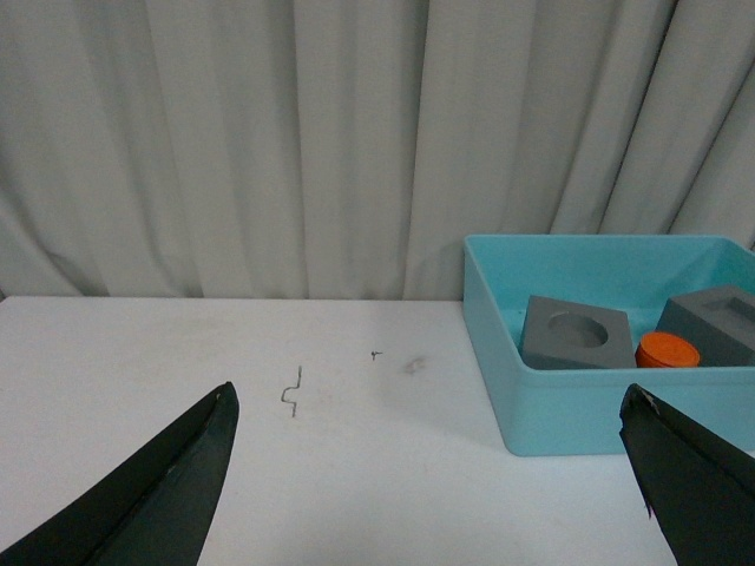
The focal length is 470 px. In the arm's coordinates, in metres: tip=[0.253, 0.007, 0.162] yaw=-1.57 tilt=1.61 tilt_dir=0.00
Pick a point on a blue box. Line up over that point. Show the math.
Blue box: pixel (551, 412)
Going straight down, the gripper lands: below the image
Gap right in the image: about 0.135 m
Gap up in the image: about 0.200 m
Image right, in the arm's axes = (cos(yaw), sin(yaw)) = (cos(-1.57), sin(-1.57)) = (0.001, -1.000)
Image up, in the arm's axes = (-sin(yaw), cos(yaw)) = (1.000, 0.001)
Move = gap right * image right + gap up * image up = 0.135 * (0.001, -1.000) + 0.200 * (1.000, 0.001) = (0.200, -0.135) m
New position = tip + move = (0.253, 0.007) + (0.200, -0.135) = (0.453, -0.128) m
Distance to move = sqrt(0.200^2 + (-0.135)^2) = 0.241 m
Already lined up (within 0.02 m)? 0.241 >= 0.02, so no
